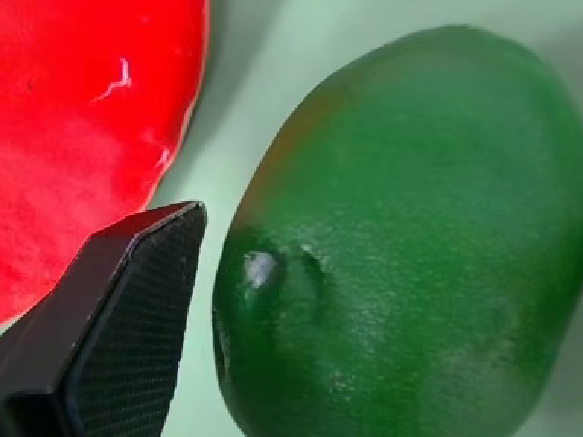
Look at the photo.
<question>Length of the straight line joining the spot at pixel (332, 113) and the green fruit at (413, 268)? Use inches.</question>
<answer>0.9 inches</answer>
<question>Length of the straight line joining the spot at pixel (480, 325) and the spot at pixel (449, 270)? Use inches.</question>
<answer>0.3 inches</answer>
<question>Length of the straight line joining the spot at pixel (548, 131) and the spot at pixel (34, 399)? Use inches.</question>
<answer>2.7 inches</answer>
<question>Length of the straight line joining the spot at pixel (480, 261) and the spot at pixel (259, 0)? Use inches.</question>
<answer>3.8 inches</answer>
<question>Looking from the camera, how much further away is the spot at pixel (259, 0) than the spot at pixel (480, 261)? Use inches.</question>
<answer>2.7 inches</answer>
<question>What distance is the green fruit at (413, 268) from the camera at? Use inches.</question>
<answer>3.1 inches</answer>
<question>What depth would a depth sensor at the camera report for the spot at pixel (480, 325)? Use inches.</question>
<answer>3.1 inches</answer>
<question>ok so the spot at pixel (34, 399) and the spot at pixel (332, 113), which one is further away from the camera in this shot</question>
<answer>The spot at pixel (332, 113)</answer>
